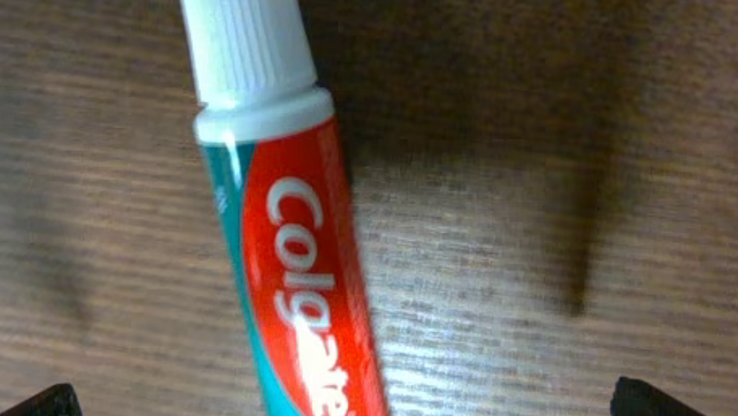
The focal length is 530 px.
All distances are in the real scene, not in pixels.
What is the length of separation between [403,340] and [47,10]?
91mm

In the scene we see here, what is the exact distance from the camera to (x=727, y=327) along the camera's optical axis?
0.117 meters

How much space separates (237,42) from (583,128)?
0.065m

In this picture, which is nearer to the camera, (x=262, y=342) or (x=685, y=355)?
(x=262, y=342)

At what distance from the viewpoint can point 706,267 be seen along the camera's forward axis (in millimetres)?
112

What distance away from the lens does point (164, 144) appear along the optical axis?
0.095 metres

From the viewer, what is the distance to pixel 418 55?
9.4cm

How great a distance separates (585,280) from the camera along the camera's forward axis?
11.0 centimetres

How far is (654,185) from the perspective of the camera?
0.105 metres

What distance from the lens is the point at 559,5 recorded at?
0.094 metres

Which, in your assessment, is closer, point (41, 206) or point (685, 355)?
point (41, 206)

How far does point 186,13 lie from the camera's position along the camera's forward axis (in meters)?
0.075

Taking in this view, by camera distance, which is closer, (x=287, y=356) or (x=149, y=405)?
(x=287, y=356)

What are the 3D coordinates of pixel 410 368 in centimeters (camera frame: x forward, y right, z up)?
(11.4, 0.9, -3.5)

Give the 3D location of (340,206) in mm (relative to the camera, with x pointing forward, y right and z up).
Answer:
(83, -5, 0)

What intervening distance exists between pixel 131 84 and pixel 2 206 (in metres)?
0.036

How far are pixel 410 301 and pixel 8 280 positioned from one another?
8.2 cm

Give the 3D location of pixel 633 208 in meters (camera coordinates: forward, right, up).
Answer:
(0.106, 0.052, 0.000)

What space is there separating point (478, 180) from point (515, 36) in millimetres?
26

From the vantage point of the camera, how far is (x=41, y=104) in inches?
3.59
